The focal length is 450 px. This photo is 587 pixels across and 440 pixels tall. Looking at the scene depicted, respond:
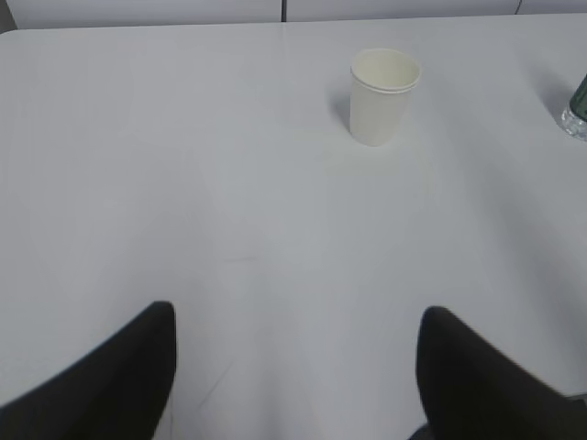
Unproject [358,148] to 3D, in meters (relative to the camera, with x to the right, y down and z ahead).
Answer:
(0.072, -0.064, 0.505)

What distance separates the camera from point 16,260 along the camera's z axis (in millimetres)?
391

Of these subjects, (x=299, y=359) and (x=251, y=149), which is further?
(x=251, y=149)

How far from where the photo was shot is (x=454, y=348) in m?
0.097

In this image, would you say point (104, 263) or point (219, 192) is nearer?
point (104, 263)

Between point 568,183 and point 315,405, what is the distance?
356 mm

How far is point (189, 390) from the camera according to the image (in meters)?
0.327

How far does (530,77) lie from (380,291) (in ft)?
1.346

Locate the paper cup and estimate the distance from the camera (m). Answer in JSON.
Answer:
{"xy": [382, 96], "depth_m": 0.447}

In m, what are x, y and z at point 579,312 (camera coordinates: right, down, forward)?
(0.239, 0.090, 0.381)

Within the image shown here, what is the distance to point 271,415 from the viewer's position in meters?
0.318

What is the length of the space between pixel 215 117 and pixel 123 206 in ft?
0.515

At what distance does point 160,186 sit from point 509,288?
1.111ft

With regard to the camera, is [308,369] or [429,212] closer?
[308,369]

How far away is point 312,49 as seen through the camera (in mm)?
636

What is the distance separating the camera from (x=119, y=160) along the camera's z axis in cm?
47.5

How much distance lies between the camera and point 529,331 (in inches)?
14.48

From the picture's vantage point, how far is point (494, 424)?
8.0cm
